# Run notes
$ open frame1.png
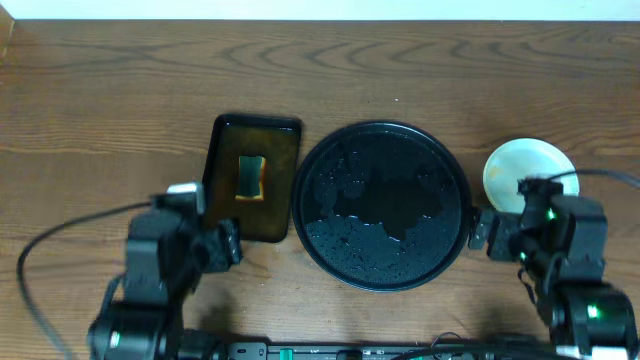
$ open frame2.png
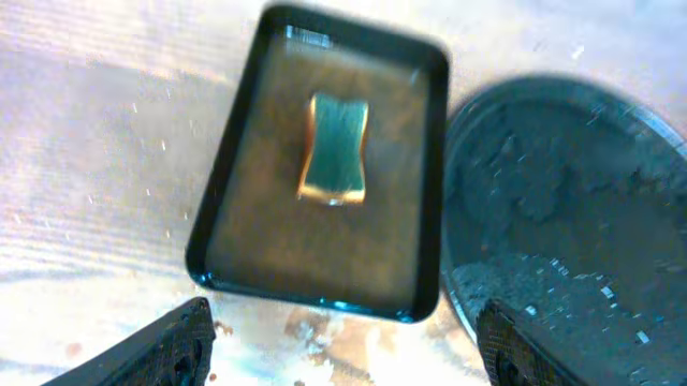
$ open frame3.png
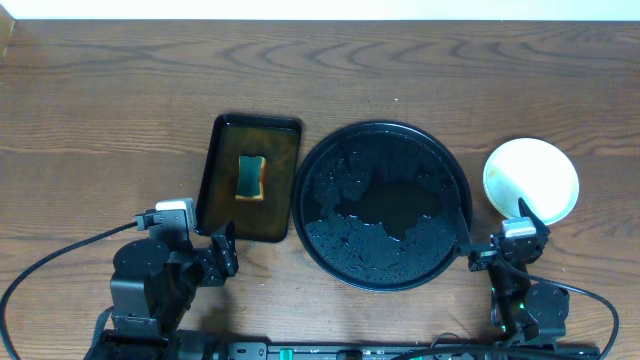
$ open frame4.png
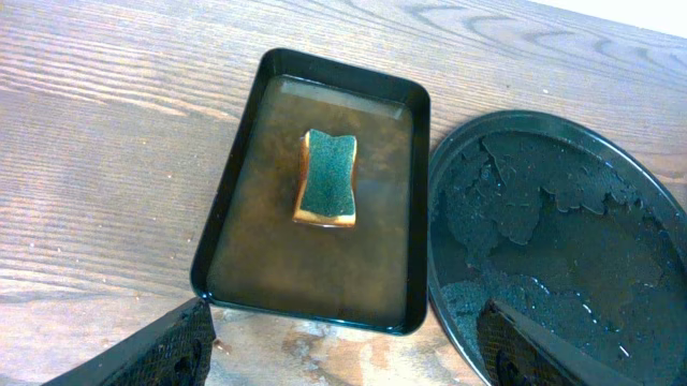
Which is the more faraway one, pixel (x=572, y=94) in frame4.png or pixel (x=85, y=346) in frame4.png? pixel (x=572, y=94) in frame4.png
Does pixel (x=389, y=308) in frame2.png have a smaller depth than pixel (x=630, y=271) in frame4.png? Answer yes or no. yes
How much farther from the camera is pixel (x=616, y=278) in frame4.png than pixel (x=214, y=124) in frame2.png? 0.064m
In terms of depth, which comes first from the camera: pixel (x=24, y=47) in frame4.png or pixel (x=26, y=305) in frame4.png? pixel (x=26, y=305) in frame4.png
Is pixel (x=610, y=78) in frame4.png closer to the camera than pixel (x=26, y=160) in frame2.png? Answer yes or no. no
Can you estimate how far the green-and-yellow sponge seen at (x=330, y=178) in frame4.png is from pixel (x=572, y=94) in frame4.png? about 0.411m
